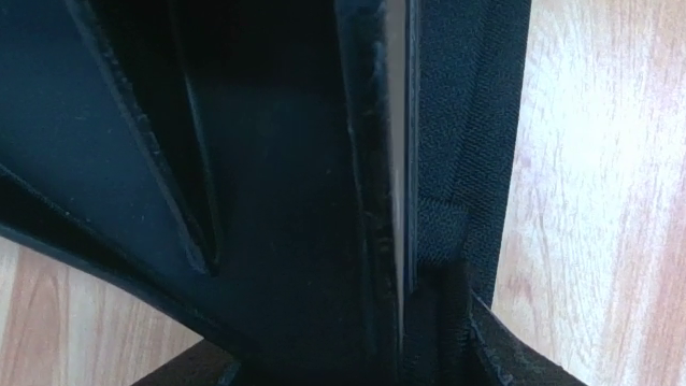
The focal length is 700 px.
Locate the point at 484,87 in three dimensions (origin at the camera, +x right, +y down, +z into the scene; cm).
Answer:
(3.1, -2.3, 15.2)

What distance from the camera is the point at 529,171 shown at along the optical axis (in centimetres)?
15.3

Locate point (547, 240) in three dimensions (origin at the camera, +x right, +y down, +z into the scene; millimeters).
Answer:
(45, 10, 152)

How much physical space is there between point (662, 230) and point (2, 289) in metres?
0.150

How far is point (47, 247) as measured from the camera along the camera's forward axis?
0.083 metres

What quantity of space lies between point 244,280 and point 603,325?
0.095m

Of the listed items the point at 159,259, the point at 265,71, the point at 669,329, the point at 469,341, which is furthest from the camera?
the point at 669,329

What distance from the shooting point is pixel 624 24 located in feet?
0.502

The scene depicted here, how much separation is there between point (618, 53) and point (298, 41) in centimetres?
11.5

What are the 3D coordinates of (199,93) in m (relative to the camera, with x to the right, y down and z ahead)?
(-0.014, -0.009, 0.067)

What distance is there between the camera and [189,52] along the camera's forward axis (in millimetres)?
64

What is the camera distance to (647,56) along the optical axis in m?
0.152

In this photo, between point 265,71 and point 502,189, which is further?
point 502,189

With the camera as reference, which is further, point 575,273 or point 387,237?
point 575,273

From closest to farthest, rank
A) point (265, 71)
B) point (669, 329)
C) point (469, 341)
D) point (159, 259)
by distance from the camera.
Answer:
point (265, 71), point (159, 259), point (469, 341), point (669, 329)

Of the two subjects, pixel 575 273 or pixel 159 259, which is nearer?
pixel 159 259

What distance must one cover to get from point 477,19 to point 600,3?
28 mm

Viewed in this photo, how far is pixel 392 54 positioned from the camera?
57 mm

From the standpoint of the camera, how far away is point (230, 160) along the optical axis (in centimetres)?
7.2

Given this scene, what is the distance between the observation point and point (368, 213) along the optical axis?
2.87 inches

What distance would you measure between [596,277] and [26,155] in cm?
11.8

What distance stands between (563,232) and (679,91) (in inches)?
1.58

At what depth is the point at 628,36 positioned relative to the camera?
0.153 metres
